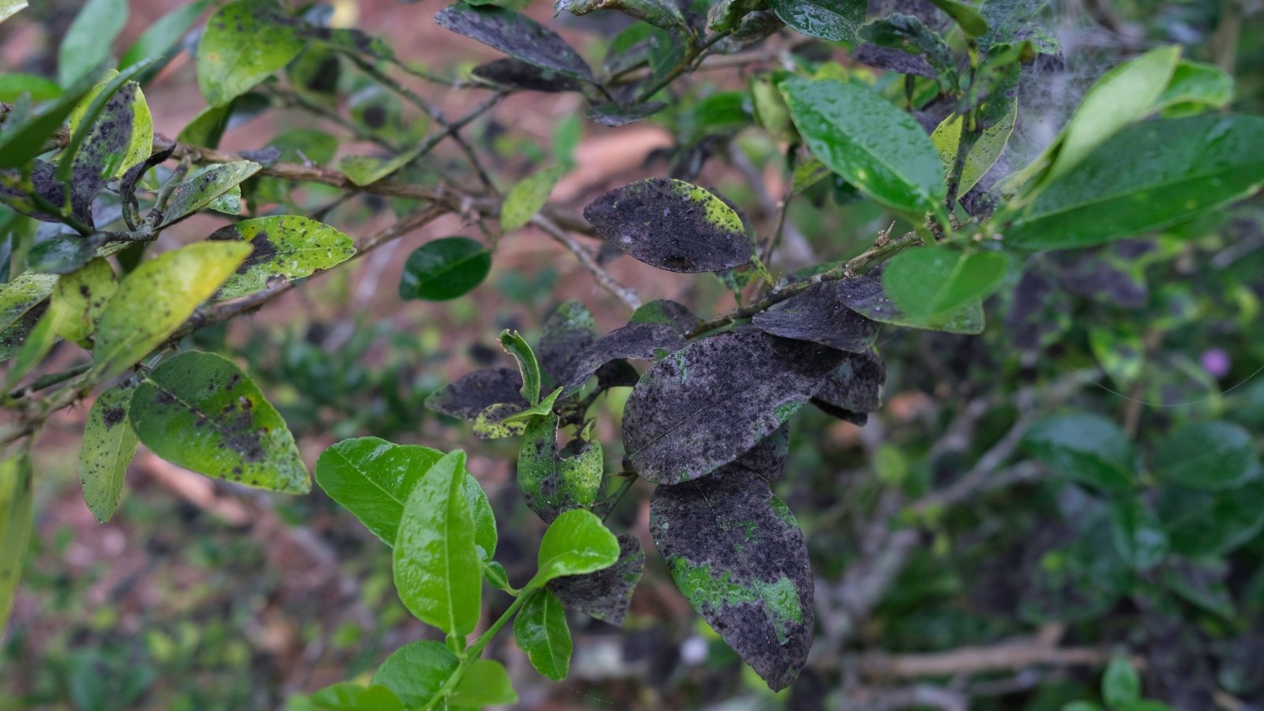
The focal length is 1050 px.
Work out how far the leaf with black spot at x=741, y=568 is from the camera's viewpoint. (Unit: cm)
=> 32.0 cm
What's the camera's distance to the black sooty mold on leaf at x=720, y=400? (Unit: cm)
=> 32.6 cm
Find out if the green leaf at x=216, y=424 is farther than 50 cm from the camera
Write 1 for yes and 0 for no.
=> 0
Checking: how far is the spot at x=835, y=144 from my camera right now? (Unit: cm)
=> 29.6 cm
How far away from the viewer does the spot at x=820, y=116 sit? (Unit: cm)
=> 29.8 cm
